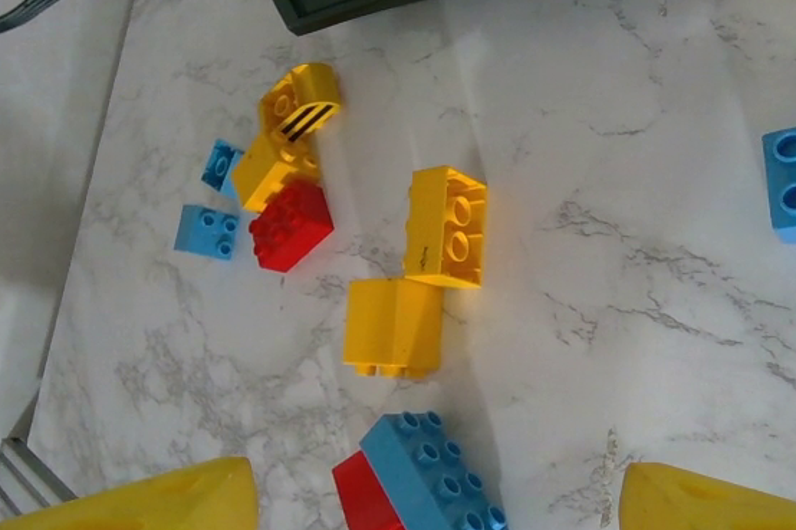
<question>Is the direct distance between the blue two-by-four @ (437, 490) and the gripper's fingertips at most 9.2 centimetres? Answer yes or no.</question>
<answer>no</answer>
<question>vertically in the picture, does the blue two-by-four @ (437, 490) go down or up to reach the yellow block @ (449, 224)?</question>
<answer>up</answer>
